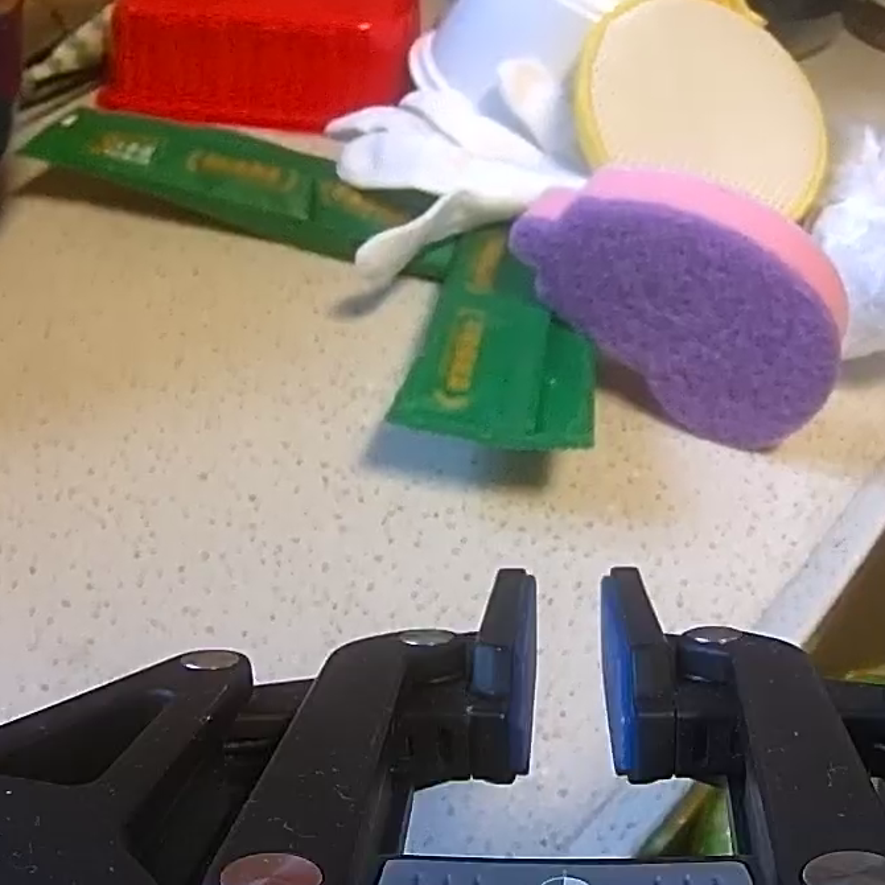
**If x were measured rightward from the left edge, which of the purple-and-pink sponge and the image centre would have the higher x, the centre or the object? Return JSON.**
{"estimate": "the object"}

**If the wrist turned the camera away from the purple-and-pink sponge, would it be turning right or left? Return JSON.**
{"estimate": "left"}

